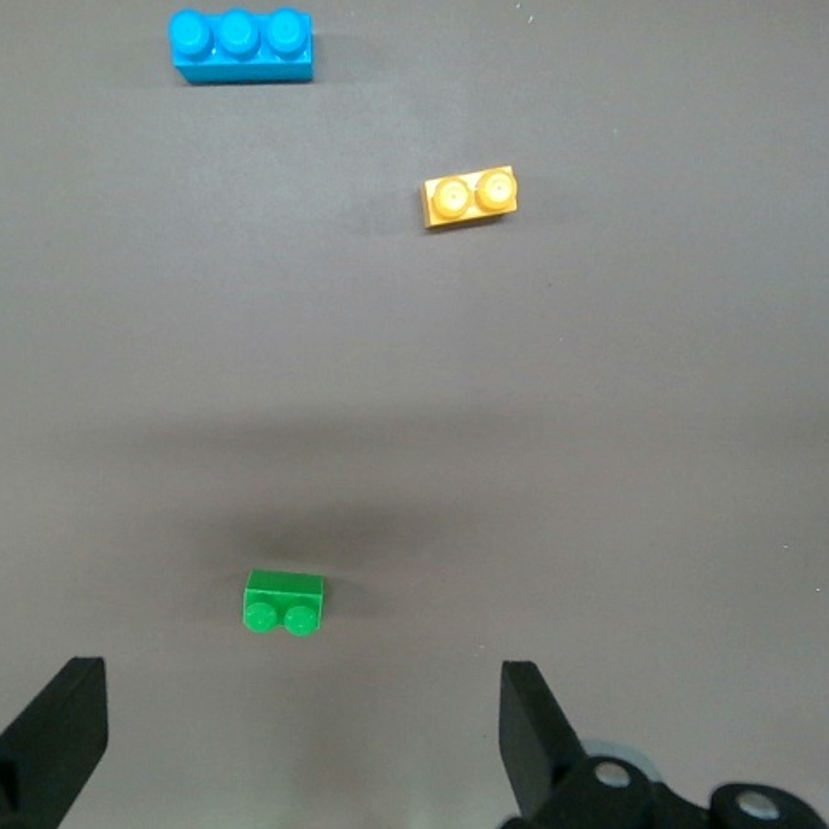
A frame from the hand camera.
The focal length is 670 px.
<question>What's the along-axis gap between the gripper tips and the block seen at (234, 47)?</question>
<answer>304 mm.</answer>
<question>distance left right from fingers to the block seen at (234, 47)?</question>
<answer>Left by 67 mm.</answer>
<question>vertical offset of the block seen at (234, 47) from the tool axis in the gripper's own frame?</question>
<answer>Up by 286 mm.</answer>
